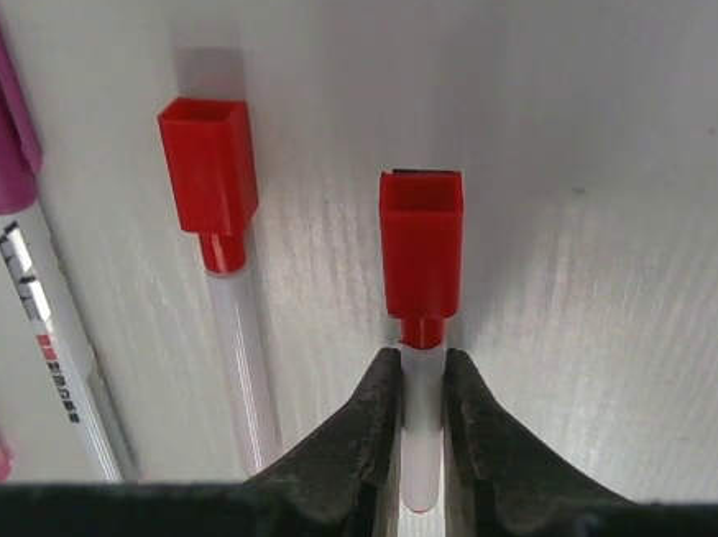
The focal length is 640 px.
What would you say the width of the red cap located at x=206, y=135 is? 1.5 centimeters.
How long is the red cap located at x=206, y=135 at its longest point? 3.5 centimeters.
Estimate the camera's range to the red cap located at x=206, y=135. 11.2 centimeters.
